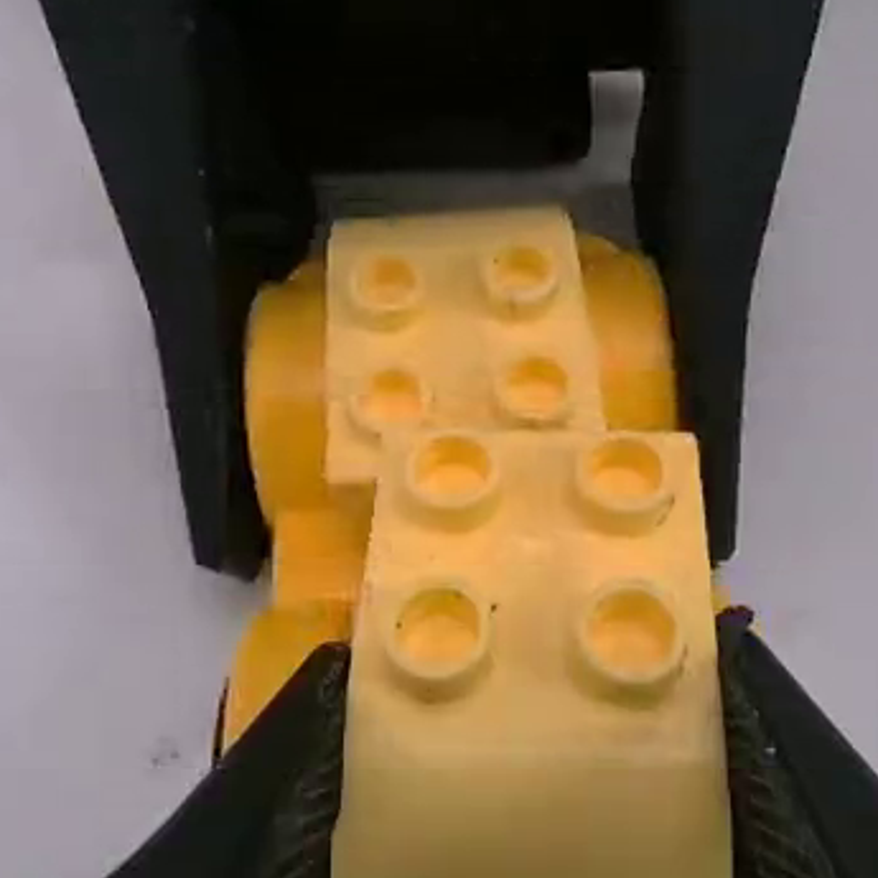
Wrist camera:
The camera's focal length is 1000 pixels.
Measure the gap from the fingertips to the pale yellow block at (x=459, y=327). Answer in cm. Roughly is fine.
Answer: 4 cm
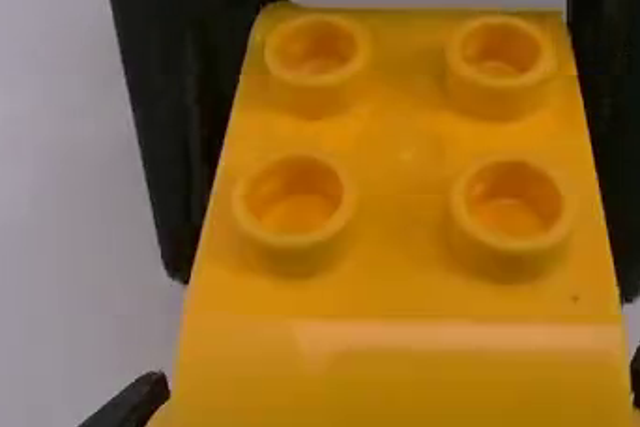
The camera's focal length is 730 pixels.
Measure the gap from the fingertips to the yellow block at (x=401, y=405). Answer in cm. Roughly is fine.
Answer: 4 cm
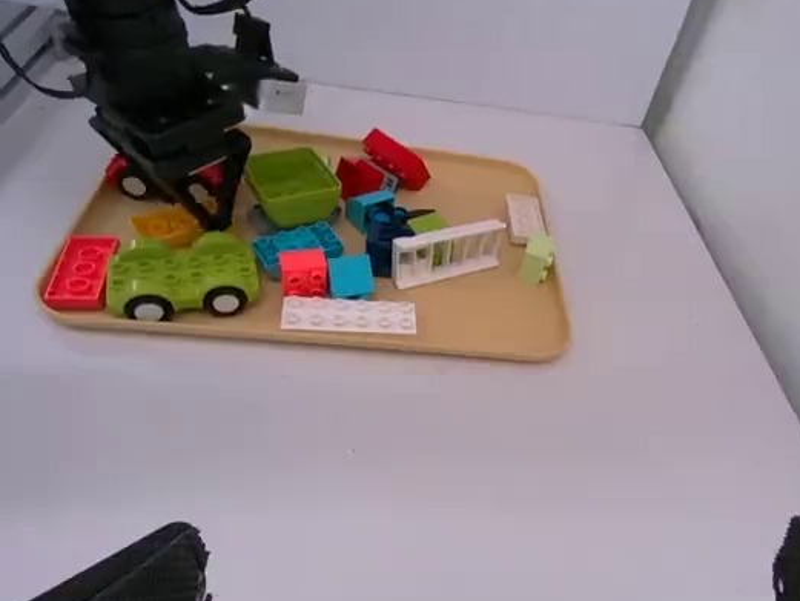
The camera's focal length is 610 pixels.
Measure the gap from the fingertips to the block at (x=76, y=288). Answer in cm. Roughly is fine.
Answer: 42 cm
